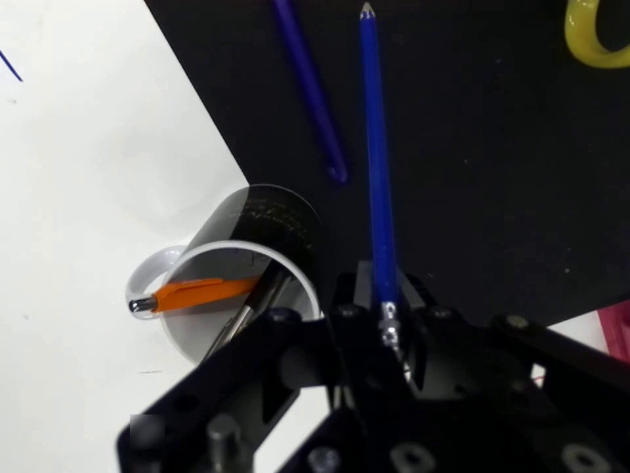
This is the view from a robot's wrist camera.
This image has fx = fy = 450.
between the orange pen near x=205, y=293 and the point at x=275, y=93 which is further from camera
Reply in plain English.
As for the orange pen near x=205, y=293 and the point at x=275, y=93, the farther away is the point at x=275, y=93.

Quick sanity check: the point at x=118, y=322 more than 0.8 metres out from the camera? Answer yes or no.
No.

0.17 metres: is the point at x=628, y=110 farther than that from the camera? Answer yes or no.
Yes.

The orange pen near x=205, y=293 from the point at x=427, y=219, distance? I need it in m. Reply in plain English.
Straight-line distance, the orange pen near x=205, y=293 to the point at x=427, y=219: 0.162 metres.

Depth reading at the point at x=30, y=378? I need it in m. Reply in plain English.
The camera is separated from the point at x=30, y=378 by 0.390 metres.

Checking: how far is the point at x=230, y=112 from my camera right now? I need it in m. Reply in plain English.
The point at x=230, y=112 lies at roughly 0.294 metres from the camera.

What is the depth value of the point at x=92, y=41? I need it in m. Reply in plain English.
In camera coordinates, the point at x=92, y=41 has a depth of 0.280 metres.

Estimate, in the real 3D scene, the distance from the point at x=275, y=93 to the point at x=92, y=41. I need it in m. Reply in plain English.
Measured in 3D, the distance from the point at x=275, y=93 to the point at x=92, y=41 is 0.122 metres.

